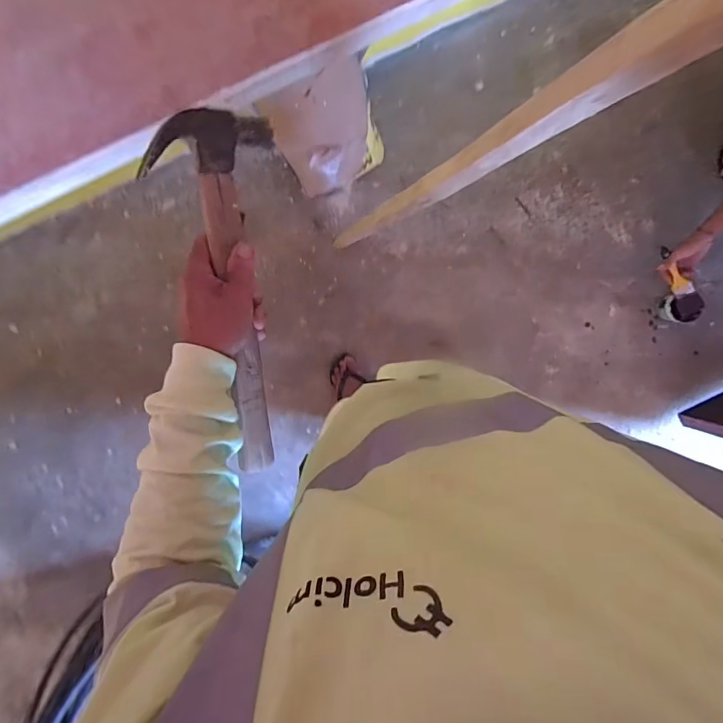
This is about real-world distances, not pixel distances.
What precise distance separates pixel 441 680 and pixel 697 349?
155.5 centimetres

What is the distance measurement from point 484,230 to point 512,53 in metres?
0.52

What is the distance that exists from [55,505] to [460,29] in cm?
188.0

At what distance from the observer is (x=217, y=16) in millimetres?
568

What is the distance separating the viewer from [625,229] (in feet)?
4.25

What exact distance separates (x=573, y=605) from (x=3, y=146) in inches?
32.14

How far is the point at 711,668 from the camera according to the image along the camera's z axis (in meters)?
0.15

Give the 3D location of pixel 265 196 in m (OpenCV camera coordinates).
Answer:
(-0.289, -0.498, 1.294)

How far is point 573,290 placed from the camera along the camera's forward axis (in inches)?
52.24

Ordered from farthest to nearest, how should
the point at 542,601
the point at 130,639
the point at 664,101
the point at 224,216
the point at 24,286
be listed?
the point at 24,286 → the point at 664,101 → the point at 224,216 → the point at 130,639 → the point at 542,601

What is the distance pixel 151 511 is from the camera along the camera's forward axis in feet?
1.16

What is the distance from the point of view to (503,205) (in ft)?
4.23

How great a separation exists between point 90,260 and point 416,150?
42.32 inches

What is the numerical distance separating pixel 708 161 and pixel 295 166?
117.6 centimetres

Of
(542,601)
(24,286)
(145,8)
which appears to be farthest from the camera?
(24,286)

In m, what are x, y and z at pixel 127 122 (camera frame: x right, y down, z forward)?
(-0.329, -0.336, 0.603)

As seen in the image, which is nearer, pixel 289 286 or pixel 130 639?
pixel 130 639

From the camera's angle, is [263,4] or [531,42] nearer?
[263,4]

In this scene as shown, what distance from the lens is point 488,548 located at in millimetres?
223

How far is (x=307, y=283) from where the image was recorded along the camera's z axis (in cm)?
135.2

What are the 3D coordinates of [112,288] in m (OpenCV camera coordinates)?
(-0.799, -0.233, 1.377)

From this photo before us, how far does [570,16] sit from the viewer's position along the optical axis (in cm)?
124.5

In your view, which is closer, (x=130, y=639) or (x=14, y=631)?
(x=130, y=639)
